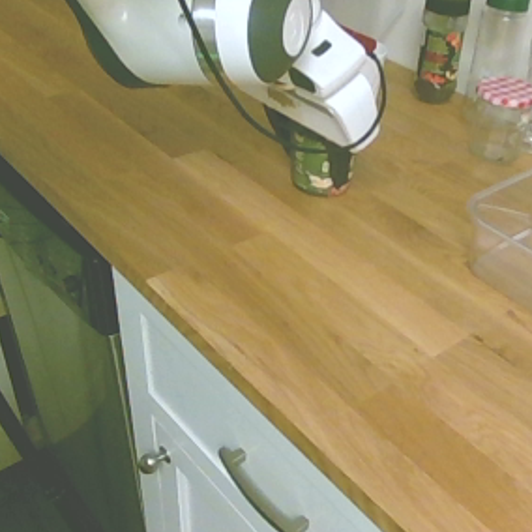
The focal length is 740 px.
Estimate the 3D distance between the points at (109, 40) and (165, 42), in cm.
4.9
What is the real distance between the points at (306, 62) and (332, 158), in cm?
14.6
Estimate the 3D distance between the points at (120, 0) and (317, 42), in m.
0.187
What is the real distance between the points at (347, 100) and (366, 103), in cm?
2.4
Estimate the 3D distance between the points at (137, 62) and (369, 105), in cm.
22.7
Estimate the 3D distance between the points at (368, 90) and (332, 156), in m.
0.112
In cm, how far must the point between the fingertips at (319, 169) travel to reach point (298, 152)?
3.4
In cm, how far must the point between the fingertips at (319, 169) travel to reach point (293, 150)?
3.9
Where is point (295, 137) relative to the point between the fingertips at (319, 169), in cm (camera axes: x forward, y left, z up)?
-1.1, 2.8, 3.6
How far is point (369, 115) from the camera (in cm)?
73.1
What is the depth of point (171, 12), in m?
0.580
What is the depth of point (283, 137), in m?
0.866
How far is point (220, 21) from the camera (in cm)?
57.0
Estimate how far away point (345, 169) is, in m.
0.845
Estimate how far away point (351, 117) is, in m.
0.714
